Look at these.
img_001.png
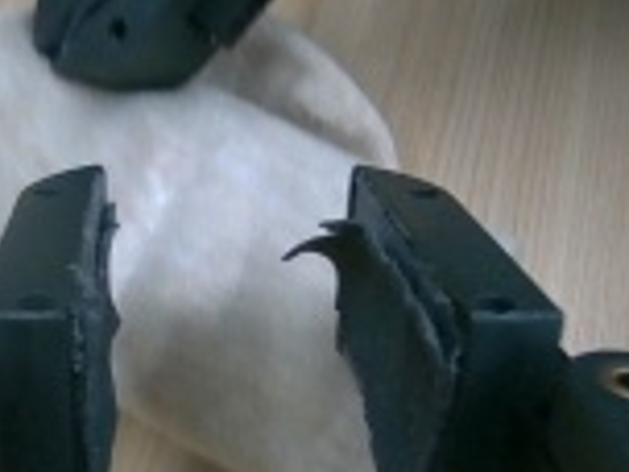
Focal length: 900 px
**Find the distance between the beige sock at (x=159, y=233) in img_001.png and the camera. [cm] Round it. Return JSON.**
{"result_cm": 11}

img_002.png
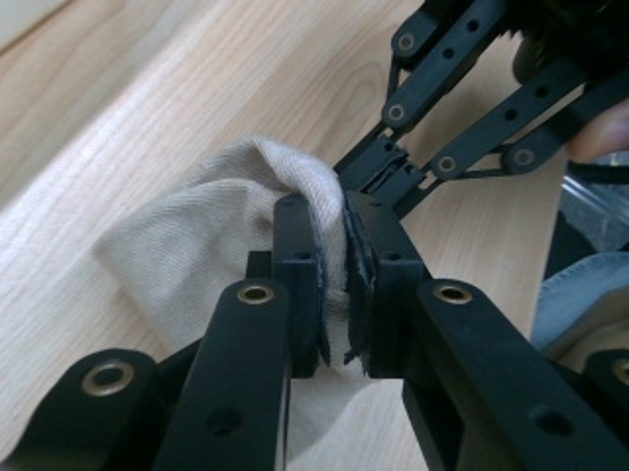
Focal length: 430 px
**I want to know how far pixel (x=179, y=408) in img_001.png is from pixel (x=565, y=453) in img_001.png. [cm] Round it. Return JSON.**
{"result_cm": 5}

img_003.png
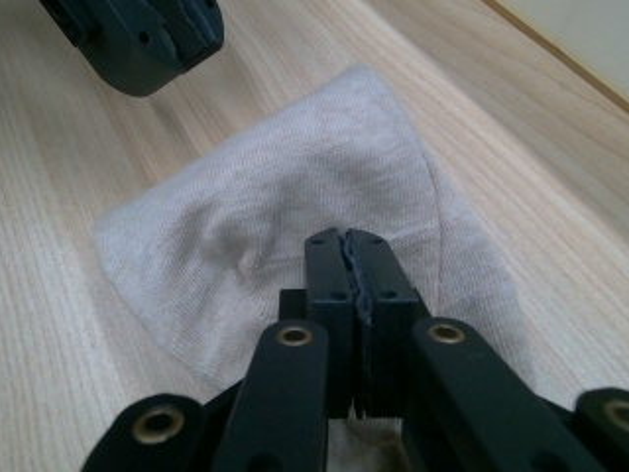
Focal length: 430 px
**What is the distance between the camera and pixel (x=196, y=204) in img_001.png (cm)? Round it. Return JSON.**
{"result_cm": 11}

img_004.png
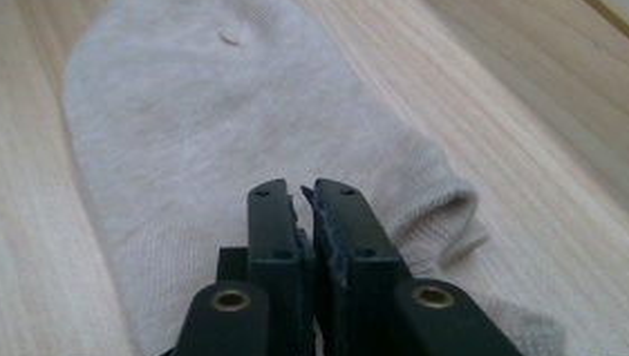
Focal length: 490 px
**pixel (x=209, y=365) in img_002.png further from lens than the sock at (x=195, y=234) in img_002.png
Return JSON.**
{"result": false}

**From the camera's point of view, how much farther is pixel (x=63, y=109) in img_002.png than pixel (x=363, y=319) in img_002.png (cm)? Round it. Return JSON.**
{"result_cm": 7}

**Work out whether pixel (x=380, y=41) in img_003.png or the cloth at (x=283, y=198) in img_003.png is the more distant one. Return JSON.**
{"result": "pixel (x=380, y=41) in img_003.png"}

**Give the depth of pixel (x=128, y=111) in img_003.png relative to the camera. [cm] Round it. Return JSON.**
{"result_cm": 16}

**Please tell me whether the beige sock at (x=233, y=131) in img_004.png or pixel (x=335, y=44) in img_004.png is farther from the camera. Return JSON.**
{"result": "pixel (x=335, y=44) in img_004.png"}

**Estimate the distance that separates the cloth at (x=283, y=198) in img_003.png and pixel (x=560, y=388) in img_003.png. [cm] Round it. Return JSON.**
{"result_cm": 9}

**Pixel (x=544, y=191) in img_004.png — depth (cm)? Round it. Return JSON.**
{"result_cm": 13}

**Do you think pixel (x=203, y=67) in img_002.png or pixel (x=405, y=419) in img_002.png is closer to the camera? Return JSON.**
{"result": "pixel (x=405, y=419) in img_002.png"}

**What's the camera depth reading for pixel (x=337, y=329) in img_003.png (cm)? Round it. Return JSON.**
{"result_cm": 7}

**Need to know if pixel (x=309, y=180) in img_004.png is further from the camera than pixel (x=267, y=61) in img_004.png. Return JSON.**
{"result": false}

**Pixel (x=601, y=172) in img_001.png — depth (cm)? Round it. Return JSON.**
{"result_cm": 20}

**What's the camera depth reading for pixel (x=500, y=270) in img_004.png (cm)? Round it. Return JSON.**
{"result_cm": 12}

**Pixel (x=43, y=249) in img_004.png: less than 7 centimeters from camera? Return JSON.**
{"result": false}

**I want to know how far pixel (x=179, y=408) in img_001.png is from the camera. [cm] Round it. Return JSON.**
{"result_cm": 11}

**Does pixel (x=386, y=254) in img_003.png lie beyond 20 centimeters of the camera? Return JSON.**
{"result": false}

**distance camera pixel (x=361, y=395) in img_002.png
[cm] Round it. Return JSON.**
{"result_cm": 15}

